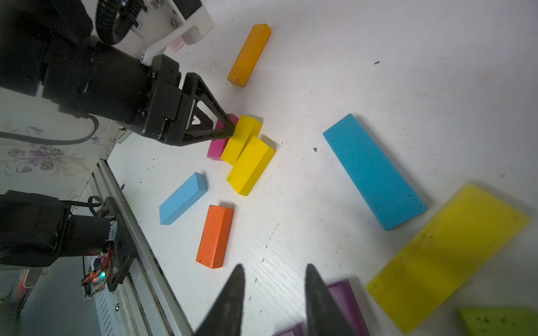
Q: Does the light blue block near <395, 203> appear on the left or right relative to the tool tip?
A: That's right.
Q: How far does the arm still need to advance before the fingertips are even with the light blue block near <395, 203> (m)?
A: 0.045 m forward.
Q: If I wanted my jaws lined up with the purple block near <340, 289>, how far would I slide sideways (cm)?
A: Best guess: 4.9 cm to the right.
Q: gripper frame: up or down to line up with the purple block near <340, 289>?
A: You'd move down.
